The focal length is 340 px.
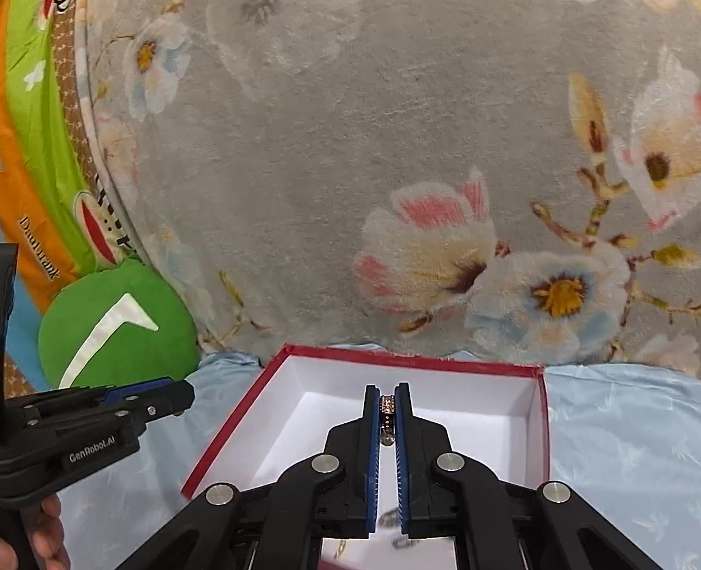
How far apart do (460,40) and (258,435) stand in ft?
1.579

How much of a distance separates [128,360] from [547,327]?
694 mm

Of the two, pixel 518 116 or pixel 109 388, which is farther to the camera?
pixel 518 116

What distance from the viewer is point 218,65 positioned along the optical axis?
0.330m

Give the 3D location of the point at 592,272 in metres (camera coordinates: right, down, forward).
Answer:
(0.272, -0.020, 0.317)

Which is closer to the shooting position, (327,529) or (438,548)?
(327,529)

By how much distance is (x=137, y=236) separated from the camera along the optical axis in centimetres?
58.3

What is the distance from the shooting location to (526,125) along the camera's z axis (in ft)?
0.876

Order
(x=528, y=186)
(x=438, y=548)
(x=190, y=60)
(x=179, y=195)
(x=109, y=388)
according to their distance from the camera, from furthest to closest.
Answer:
(x=179, y=195) → (x=190, y=60) → (x=528, y=186) → (x=438, y=548) → (x=109, y=388)

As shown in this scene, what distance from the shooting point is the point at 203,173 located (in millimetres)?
425

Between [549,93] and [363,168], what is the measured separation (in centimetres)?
20.5

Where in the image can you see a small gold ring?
[386,404]

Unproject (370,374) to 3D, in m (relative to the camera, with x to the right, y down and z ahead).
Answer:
(0.024, 0.111, 0.414)

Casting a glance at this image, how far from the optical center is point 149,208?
0.509m

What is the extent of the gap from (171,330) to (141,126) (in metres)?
0.377

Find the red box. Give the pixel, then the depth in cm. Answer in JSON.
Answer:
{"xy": [543, 427], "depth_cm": 26.7}

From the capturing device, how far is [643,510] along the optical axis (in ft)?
0.666

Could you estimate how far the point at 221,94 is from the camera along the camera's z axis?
35.0 centimetres

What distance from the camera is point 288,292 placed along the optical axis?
49.5 cm
